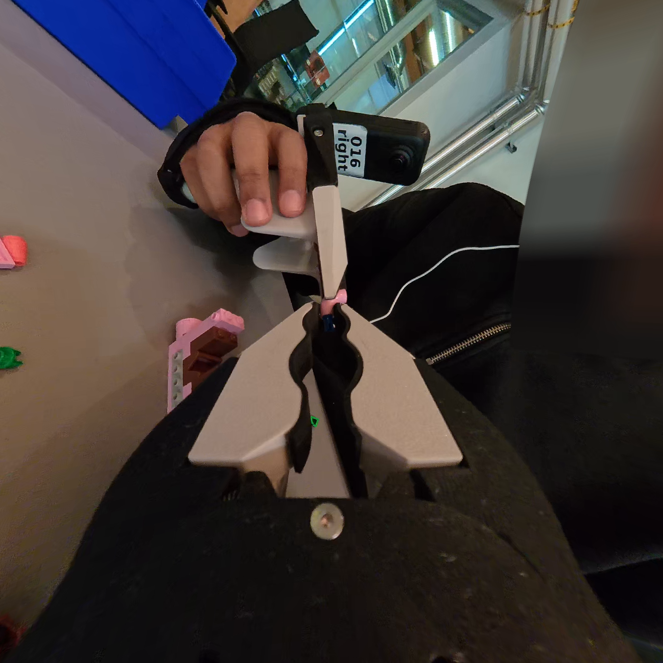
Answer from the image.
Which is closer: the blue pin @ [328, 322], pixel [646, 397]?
the blue pin @ [328, 322]

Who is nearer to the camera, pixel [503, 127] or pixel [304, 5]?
pixel [503, 127]

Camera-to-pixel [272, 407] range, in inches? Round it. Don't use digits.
three inches

